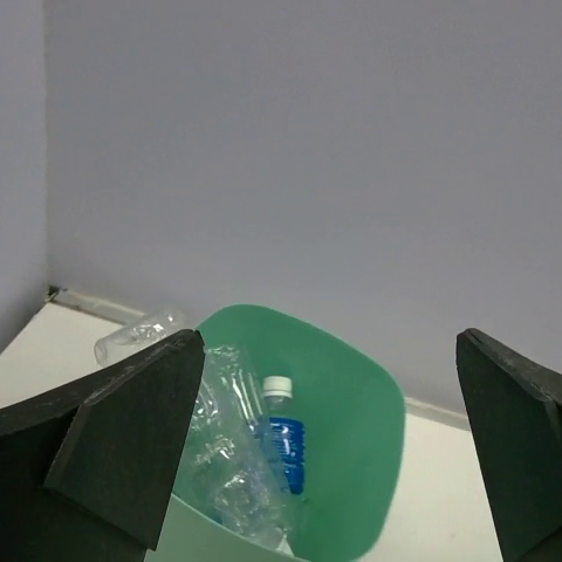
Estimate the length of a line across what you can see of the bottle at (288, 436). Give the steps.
Actual size ~ 11.7 cm
Edges: (276, 376), (301, 492)
Size in pixels = sqrt((301 - 276)**2 + (492 - 376)**2) = 119 px
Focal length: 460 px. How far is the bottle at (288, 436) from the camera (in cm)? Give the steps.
Distance from the camera = focal length * actual size / size in pixels = 460 * 11.7 / 119 = 45.2 cm
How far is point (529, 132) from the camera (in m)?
0.530
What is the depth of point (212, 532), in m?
0.295
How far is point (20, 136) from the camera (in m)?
0.511
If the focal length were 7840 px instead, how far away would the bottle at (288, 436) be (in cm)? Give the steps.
Distance from the camera = focal length * actual size / size in pixels = 7840 * 11.7 / 119 = 770.8 cm
